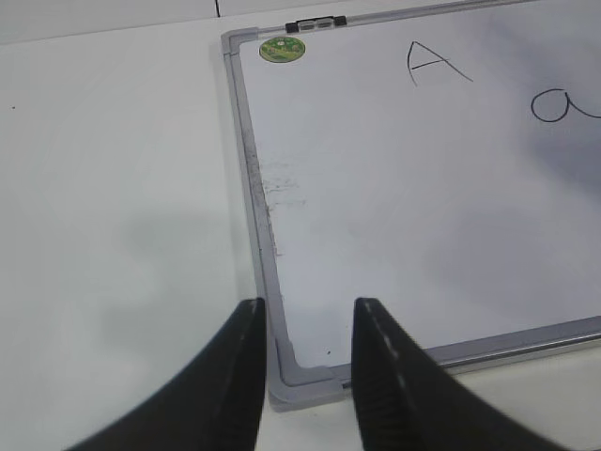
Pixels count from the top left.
Prompt: What is the depth value of the spot at pixel (262,221)? Give it in centimeters. A rough figure will do. Just the number.
Response: 39

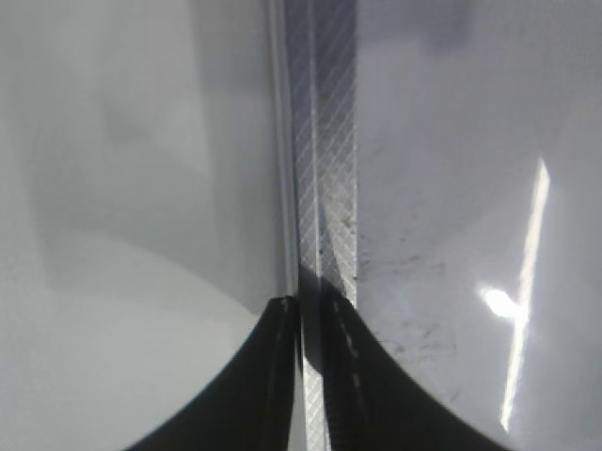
Prompt: What is the depth value of the spot at pixel (84,87)? Give it in centimeters. A rough figure will do. Just the number.
Response: 9

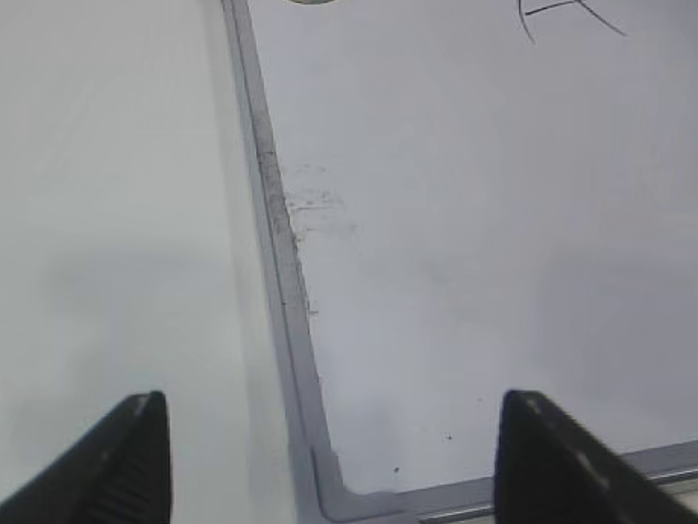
Prompt: What is the depth value of the spot at pixel (448,381)? Give it in centimeters. A rough figure will do. Just the number.
Response: 34

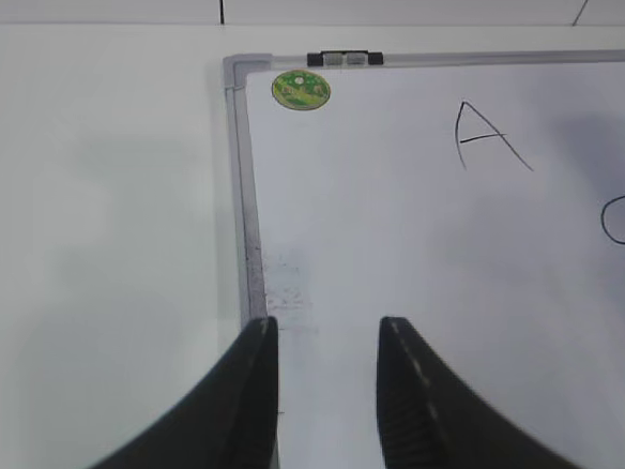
Prompt: What is the depth value of the spot at pixel (521,71)? Give it in centimeters. A rough figure will do. Just the number.
Response: 55

